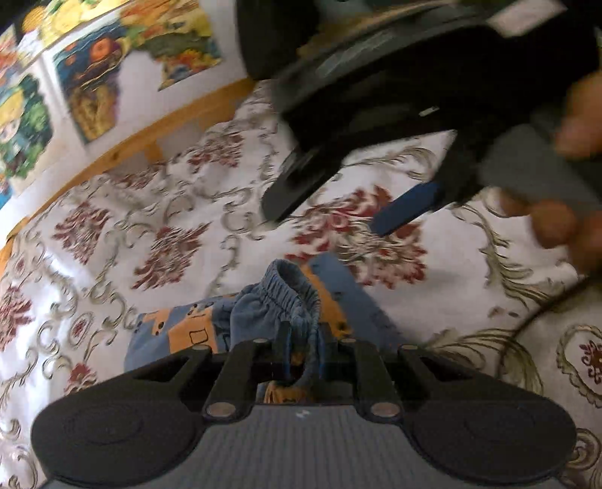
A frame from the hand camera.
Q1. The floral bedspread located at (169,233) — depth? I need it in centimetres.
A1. 48.9 centimetres.

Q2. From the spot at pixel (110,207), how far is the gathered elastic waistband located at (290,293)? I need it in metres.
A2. 0.606 metres.

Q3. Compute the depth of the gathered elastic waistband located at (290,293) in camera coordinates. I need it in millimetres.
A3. 154 millimetres.

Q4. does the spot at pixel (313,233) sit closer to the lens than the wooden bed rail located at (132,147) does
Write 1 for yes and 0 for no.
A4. 1

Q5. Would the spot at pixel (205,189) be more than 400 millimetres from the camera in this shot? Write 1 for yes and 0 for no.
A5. 1

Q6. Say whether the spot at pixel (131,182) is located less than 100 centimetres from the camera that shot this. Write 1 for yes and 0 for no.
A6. 1

